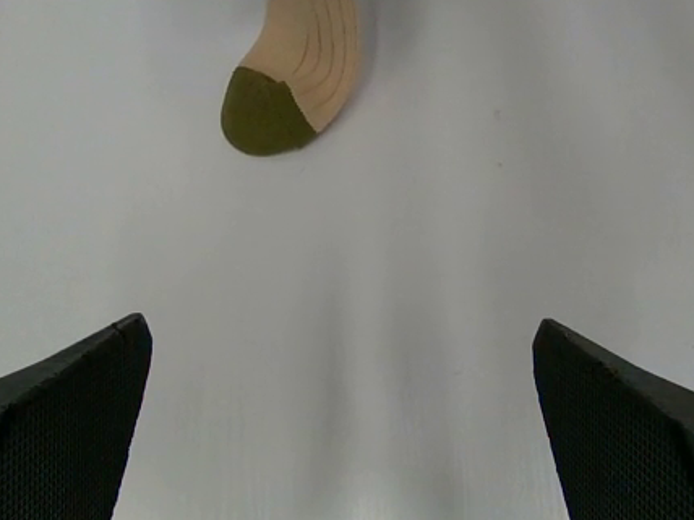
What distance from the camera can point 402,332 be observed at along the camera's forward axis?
30.2 cm

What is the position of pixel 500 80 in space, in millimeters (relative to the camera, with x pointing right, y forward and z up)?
(81, 334, 95)

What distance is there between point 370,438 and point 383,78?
0.620 ft

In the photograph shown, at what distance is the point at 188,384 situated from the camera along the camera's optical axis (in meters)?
0.31

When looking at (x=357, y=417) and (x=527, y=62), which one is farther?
(x=527, y=62)

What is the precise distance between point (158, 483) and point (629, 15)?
338 millimetres

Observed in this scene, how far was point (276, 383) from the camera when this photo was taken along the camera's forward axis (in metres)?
0.30

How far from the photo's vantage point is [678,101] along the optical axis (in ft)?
1.03

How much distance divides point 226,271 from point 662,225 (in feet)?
0.70

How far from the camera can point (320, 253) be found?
321 mm

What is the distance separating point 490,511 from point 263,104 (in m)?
0.23

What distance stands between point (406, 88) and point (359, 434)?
0.18 meters

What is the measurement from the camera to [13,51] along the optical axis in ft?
1.29

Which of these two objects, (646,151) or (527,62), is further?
(527,62)

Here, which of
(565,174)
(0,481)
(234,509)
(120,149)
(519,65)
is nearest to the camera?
(0,481)

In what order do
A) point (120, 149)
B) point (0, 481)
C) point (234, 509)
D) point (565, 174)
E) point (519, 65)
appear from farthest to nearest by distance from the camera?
point (120, 149)
point (519, 65)
point (565, 174)
point (234, 509)
point (0, 481)

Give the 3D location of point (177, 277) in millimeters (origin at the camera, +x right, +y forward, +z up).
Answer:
(-88, 330, -9)

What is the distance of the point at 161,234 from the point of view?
13.35 inches

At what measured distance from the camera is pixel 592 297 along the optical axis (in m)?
0.29

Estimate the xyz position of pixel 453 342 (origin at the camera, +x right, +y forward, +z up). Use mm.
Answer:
(50, 297, -39)

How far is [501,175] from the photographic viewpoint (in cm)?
31.8

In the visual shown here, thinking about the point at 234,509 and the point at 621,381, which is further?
the point at 234,509

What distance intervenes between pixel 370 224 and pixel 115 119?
0.16 m
